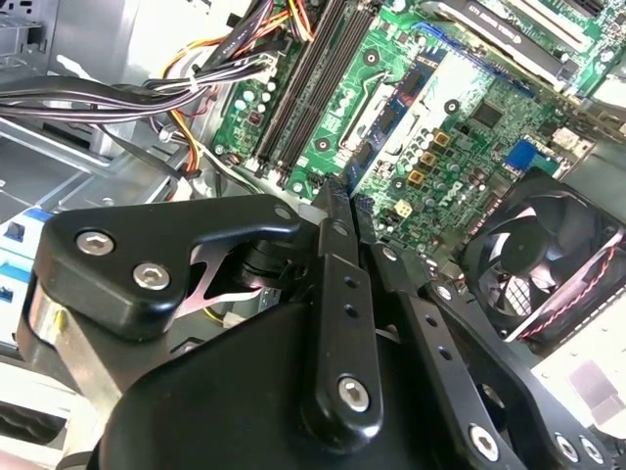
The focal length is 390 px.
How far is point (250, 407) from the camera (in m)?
0.06
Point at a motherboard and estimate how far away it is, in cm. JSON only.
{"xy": [455, 131], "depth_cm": 31.3}
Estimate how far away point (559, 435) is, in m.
0.08
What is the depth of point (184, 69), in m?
0.30
